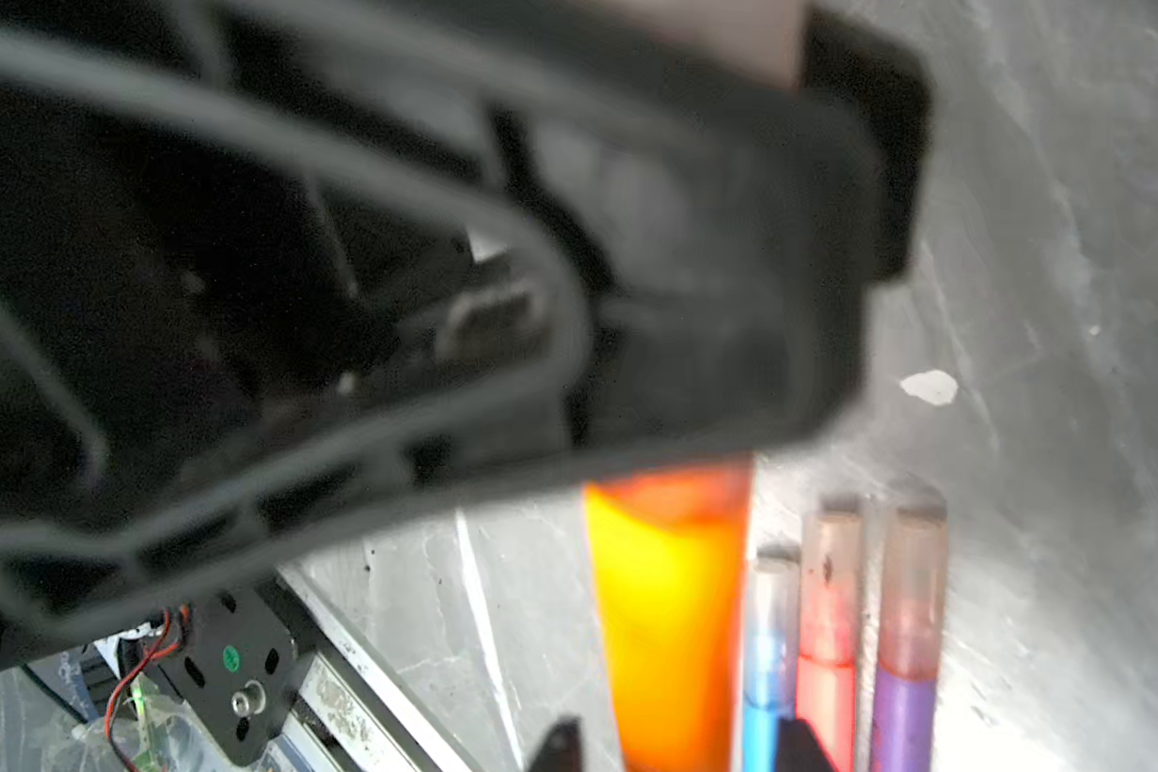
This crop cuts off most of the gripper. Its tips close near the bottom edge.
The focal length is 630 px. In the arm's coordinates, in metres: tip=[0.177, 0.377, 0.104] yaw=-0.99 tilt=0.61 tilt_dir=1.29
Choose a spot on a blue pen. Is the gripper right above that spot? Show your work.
Blue pen: at (773, 601)
Going straight down, the gripper lands at: (803, 577)
Error right in the picture ≈ -0.007 m
Error up in the picture ≈ -0.005 m
Picture right, in the arm's axes = (cos(yaw), sin(yaw)) = (cos(-0.99), sin(-0.99)) = (0.549, -0.836)
Picture up, in the arm's axes = (-sin(yaw), cos(yaw)) = (0.836, 0.549)
Move = error right × picture right + error up × picture up = -0.007 × (0.549, -0.836) + (-0.005) × (0.836, 0.549) = (-0.008, 0.003) m
Goal = tip + move = (0.177, 0.377) + (-0.008, 0.003) = (0.169, 0.380) m
Distance to move = √((-0.008)² + 0.003²) = 0.009 m
Lined up (within 0.02 m)? 0.009 < 0.02, so yes
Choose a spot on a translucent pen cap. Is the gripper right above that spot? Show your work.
Translucent pen cap: at (911, 616)
Going straight down, the gripper lands at: (803, 577)
Error right in the picture ≈ 0.029 m
Error up in the picture ≈ -0.003 m
Picture right, in the arm's axes = (cos(yaw), sin(yaw)) = (cos(-0.99), sin(-0.99)) = (0.549, -0.836)
Picture up, in the arm's axes = (-sin(yaw), cos(yaw)) = (0.836, 0.549)
Move = error right × picture right + error up × picture up = 0.029 × (0.549, -0.836) + (-0.003) × (0.836, 0.549) = (0.013, -0.026) m
Goal = tip + move = (0.177, 0.377) + (0.013, -0.026) = (0.190, 0.351) m
Distance to move = √(0.013² + (-0.026)²) = 0.029 m
Lined up (within 0.02 m)? 0.029 ≥ 0.02, so no
